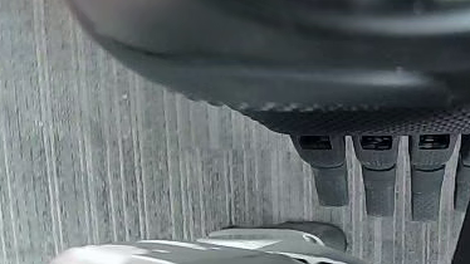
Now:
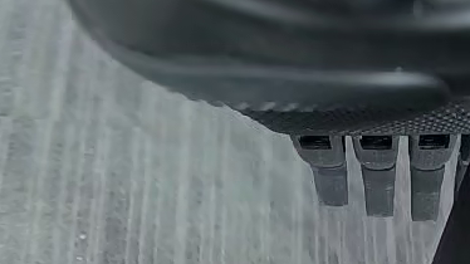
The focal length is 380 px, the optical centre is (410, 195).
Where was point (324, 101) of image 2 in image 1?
on the gripper
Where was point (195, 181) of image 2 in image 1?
hidden
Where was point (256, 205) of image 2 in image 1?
hidden
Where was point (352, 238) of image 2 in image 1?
hidden
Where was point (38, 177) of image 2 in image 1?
[77, 38]
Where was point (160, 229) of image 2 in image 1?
hidden
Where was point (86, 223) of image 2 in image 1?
[126, 86]
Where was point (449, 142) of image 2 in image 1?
on the gripper
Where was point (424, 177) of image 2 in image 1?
on the gripper
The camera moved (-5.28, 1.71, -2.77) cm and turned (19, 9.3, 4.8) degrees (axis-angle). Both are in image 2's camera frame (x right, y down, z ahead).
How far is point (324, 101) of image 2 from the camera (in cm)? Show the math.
Match in image 1: it moves with the camera, so can't triangulate
Depth by eye ~ 6.6 cm
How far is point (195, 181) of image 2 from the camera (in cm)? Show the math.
Match in image 1: hidden, so can't triangulate
Depth by eye ~ 54.4 cm
